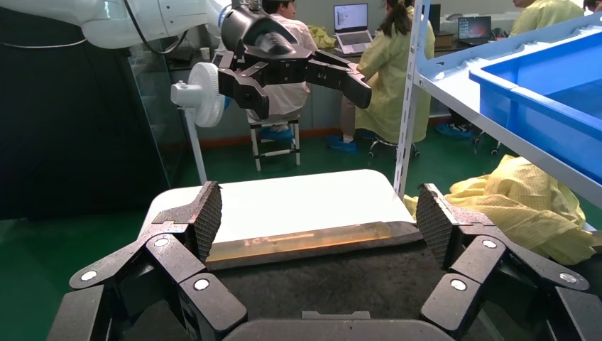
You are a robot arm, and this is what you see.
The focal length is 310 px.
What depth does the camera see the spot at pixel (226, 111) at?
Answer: 269.3 cm
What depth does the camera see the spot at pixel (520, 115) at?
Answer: 36.1 cm
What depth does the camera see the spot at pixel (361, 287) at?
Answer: 50.0 cm
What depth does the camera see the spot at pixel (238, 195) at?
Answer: 76.6 cm
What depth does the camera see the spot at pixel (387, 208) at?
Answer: 70.9 cm
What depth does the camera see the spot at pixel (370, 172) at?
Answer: 84.8 cm
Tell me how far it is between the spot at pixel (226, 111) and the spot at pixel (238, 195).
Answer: 208.1 cm
